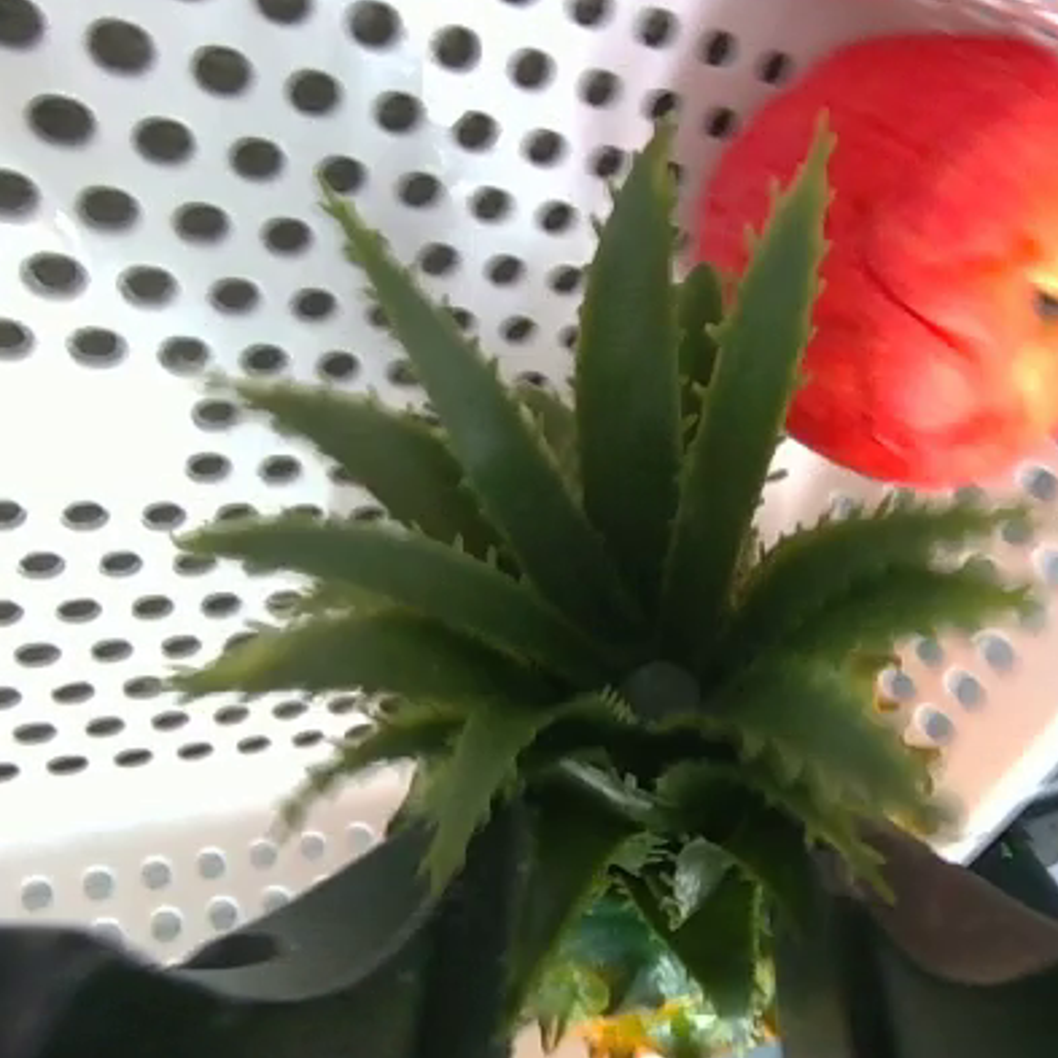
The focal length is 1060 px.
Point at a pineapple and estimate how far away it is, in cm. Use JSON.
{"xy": [625, 580], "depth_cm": 11.5}
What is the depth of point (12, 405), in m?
0.154
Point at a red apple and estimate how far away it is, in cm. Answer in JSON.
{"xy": [962, 243], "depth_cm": 13.6}
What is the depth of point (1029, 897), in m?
0.512
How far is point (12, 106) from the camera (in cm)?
12.8
